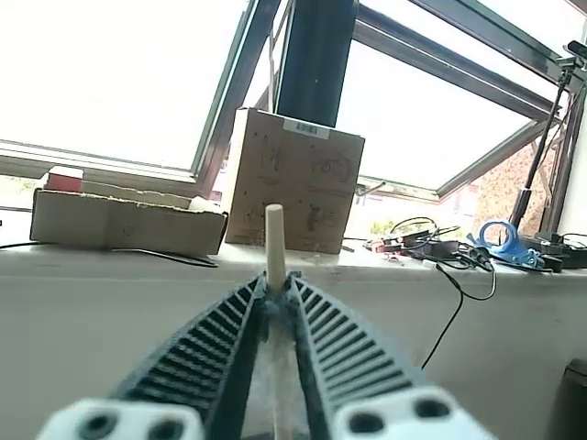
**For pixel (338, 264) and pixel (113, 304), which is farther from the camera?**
pixel (338, 264)

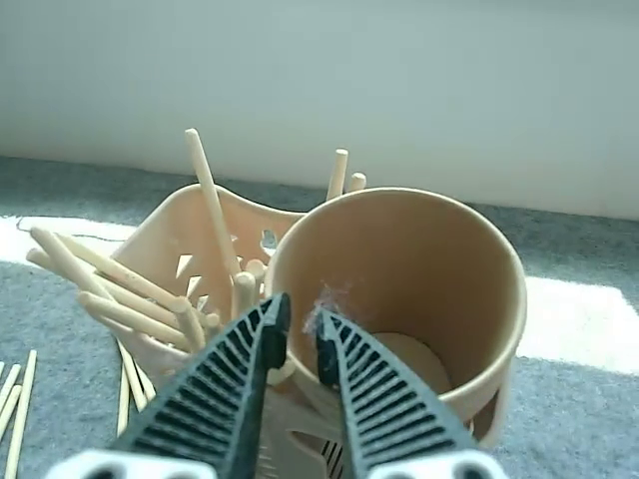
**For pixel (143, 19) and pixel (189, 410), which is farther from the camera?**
pixel (143, 19)

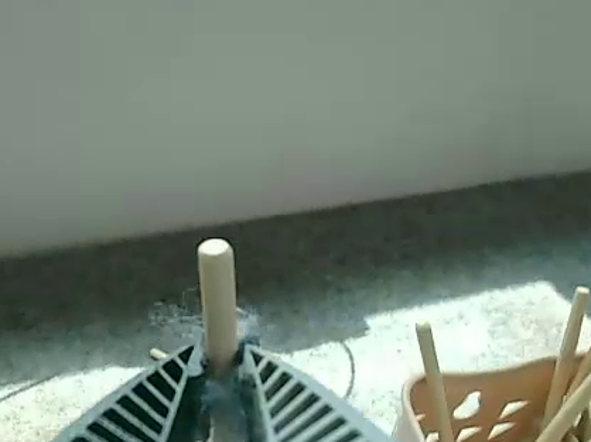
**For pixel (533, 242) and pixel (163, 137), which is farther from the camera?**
pixel (533, 242)

